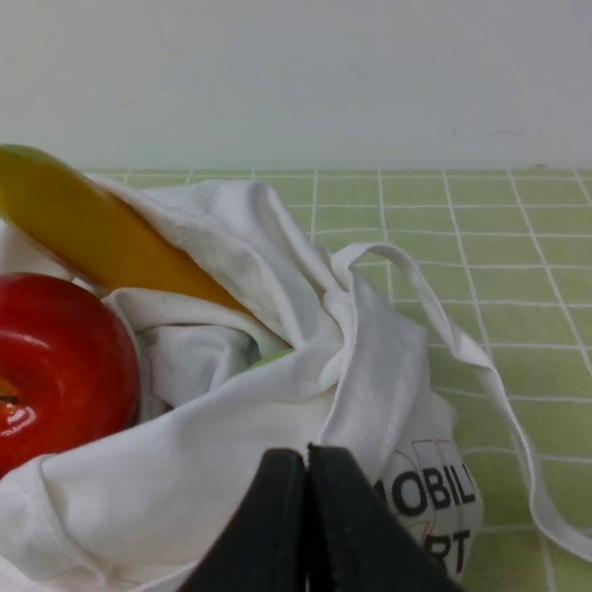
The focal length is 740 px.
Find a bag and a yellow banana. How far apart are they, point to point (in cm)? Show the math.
Bag: at (201, 469), depth ≈ 23.0 cm
Yellow banana: at (94, 226), depth ≈ 28.3 cm
Difference in the image plane ≈ 9.3 cm
Depth difference = 28.3 − 23.0 = 5.3 cm
Straight-line distance = √(difference in the image plane² + depth difference²) = √(9.3² + 5.3²) = 10.7 cm
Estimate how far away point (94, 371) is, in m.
0.259
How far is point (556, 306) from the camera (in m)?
0.414
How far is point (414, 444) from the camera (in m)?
0.256
